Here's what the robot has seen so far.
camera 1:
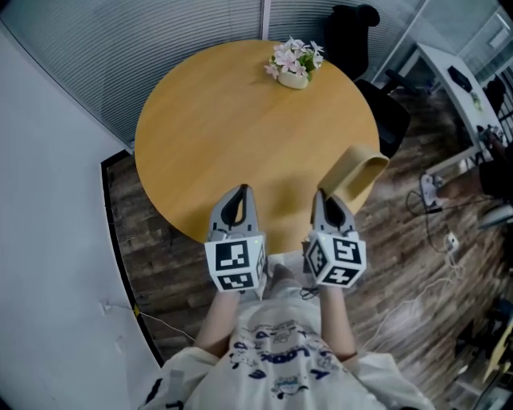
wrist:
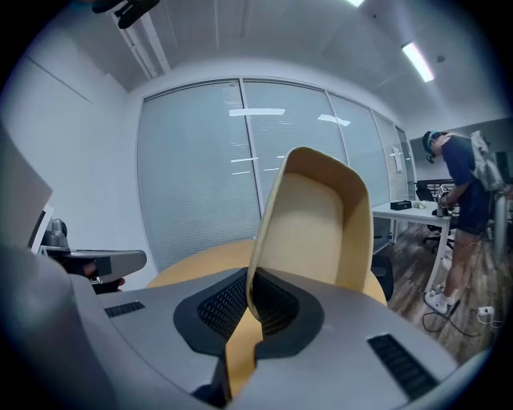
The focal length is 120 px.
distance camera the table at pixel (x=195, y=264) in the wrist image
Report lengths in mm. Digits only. 631
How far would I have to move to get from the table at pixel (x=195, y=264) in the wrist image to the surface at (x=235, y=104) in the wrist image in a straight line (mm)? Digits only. 1317
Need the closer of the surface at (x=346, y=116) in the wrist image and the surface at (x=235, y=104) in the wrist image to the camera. surface at (x=235, y=104) in the wrist image
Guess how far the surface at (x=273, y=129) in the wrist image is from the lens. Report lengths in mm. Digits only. 986
